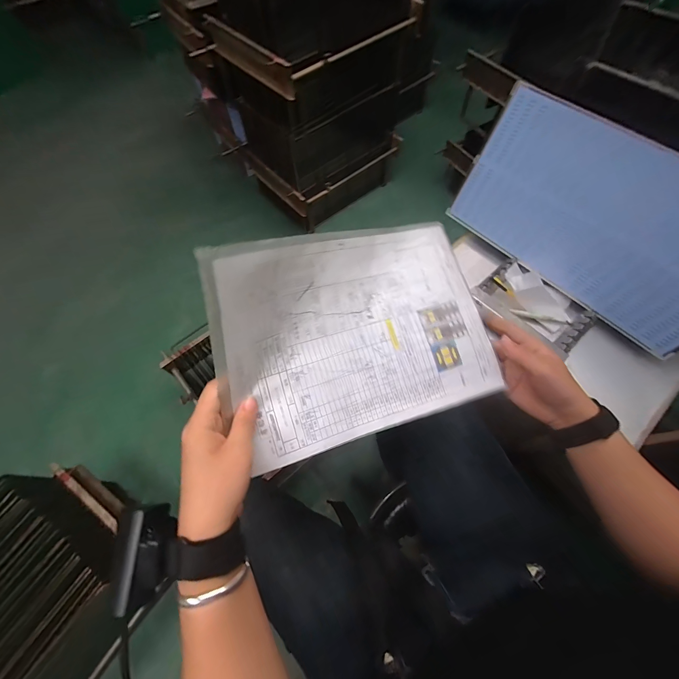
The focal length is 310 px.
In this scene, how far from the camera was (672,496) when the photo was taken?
0.304 meters

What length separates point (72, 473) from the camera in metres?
0.768

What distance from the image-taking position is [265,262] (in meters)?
0.268

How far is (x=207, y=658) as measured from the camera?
225 mm

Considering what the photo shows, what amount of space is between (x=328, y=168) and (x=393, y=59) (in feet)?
1.237

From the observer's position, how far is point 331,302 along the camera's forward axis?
0.337 meters

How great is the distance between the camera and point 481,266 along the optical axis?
0.648 m

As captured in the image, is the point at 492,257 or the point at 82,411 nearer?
the point at 492,257

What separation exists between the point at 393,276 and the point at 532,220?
489mm

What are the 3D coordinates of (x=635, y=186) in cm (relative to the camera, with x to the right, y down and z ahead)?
(44.5, -23.0, 46.6)

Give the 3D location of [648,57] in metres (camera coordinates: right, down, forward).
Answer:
(0.439, -0.401, 0.441)

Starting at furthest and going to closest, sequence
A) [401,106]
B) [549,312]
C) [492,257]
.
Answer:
[401,106] > [492,257] > [549,312]

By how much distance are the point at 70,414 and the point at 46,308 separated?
2.190 feet

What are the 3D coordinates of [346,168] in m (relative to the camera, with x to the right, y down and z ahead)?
(0.027, -0.687, 1.251)

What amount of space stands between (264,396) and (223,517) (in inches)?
4.20

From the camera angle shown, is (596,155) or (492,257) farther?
(492,257)

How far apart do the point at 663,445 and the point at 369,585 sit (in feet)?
1.549

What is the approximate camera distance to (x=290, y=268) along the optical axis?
0.293 metres

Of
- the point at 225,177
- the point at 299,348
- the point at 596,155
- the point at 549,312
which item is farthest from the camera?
the point at 225,177

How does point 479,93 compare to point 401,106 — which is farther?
point 401,106

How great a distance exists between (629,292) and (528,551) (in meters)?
0.563

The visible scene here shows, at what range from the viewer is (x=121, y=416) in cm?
133.9

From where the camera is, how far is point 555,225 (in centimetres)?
62.9
